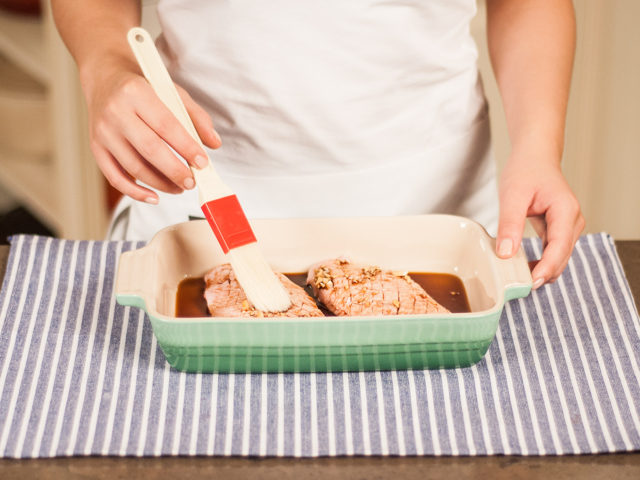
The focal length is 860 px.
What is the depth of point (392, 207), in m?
0.819
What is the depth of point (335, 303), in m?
0.673
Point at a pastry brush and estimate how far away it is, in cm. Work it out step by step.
Pixel: (215, 194)
Edge pixels: (134, 29), (274, 312)
Size in the image = √((274 − 134)² + (312 − 29)²) = 316 px
True size ≈ 23.5 cm
Depth = focal length × true size / size in the image = 860 × 23.5 / 316 = 64.0 cm
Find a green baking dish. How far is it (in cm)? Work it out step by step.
Pixel: (327, 333)
Edge pixels: (119, 301), (528, 288)
Size in the image = √((528 − 119)² + (301 − 288)²) = 409 px
True size ≈ 29.5 cm
Depth = focal length × true size / size in the image = 860 × 29.5 / 409 = 62.0 cm
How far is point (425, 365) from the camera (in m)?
0.623
